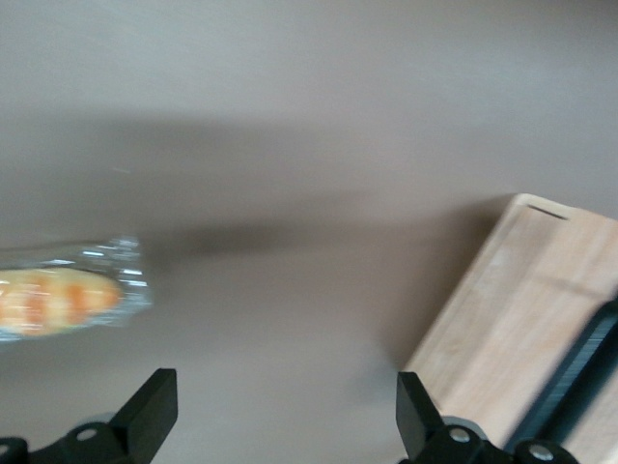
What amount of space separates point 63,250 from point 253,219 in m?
0.190

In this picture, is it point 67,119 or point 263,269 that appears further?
point 263,269

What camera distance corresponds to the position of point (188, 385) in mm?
473

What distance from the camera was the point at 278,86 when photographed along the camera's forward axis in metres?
0.377

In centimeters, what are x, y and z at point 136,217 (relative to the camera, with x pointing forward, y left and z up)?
(37.6, 17.6, 2.0)

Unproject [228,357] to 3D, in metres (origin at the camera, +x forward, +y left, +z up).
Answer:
(0.481, 0.107, -0.154)

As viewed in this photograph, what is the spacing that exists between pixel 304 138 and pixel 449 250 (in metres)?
0.282

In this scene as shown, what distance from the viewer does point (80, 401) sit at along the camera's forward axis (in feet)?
1.407

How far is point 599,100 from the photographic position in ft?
1.759

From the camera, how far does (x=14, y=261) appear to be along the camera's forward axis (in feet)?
1.153

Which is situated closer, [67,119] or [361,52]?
[67,119]

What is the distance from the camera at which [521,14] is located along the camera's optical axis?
0.442 metres

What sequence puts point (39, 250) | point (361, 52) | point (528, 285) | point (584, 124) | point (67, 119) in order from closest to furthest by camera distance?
point (67, 119)
point (39, 250)
point (361, 52)
point (528, 285)
point (584, 124)

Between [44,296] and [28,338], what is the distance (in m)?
0.069

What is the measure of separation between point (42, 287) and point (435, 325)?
20.21 inches

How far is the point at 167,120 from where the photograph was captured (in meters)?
0.353

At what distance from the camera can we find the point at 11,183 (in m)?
0.328
